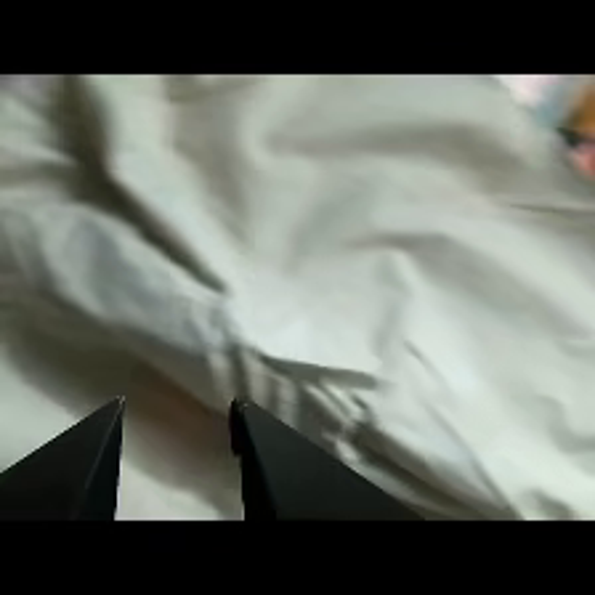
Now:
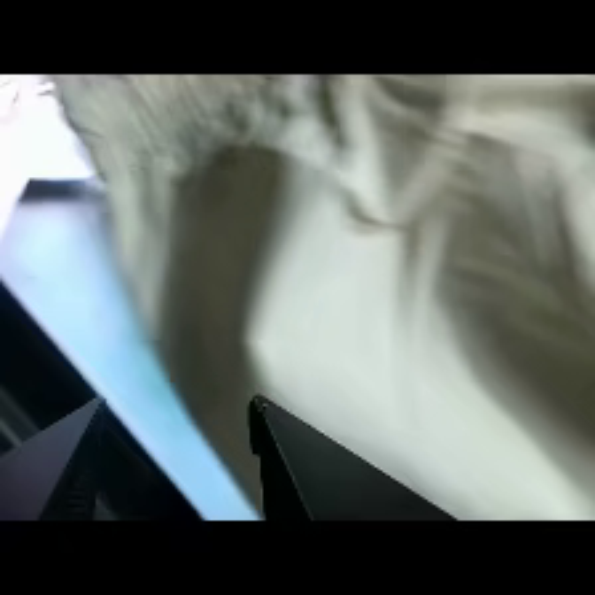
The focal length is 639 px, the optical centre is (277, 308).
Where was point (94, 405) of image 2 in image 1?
on the gripper
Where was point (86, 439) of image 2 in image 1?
on the gripper
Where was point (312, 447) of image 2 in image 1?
on the gripper
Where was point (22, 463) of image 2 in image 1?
on the gripper
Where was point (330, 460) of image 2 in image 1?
on the gripper
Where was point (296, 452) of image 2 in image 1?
on the gripper
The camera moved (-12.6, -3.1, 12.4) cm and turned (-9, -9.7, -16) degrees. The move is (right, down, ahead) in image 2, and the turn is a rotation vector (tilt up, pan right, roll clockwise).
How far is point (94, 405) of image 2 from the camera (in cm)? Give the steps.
In image 1: it moves with the camera, so can't triangulate
Depth ≈ 15.3 cm
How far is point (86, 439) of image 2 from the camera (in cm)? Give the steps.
In image 1: it moves with the camera, so can't triangulate
Depth ≈ 13.7 cm
